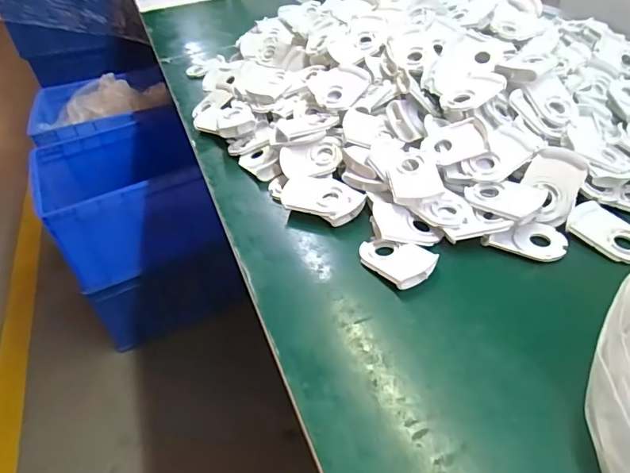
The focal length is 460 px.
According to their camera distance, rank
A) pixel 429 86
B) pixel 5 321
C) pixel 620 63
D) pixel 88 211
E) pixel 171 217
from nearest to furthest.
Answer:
pixel 429 86
pixel 620 63
pixel 88 211
pixel 171 217
pixel 5 321

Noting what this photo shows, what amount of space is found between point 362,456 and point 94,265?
121.0 cm

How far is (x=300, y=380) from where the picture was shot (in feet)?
1.31

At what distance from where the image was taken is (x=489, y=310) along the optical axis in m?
0.45

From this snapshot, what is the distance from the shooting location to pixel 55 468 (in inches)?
48.94

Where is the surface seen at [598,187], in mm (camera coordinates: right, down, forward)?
(339, -58, 551)

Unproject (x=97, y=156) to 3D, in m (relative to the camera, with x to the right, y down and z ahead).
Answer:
(-0.734, -0.269, 1.555)

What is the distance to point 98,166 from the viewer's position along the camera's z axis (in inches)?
61.05

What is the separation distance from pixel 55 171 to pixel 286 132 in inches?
45.92

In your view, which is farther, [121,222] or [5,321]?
[5,321]

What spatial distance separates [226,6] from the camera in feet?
6.15

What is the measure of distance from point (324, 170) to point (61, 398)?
4.245 ft

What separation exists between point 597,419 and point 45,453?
1.42 meters

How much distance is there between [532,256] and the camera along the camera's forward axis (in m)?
0.49

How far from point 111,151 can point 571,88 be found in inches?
55.71

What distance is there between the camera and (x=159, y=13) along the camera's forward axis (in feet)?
5.05

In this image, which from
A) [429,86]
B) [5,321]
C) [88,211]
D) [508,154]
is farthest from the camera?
[5,321]

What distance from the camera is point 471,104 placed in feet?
1.94

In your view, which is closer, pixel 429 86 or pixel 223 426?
pixel 429 86

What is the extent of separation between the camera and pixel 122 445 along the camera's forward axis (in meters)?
1.31

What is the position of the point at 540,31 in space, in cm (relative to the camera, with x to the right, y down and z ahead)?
(34.7, -31.5, 70.9)

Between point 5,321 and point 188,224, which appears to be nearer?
point 188,224

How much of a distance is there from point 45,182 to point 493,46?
54.24 inches
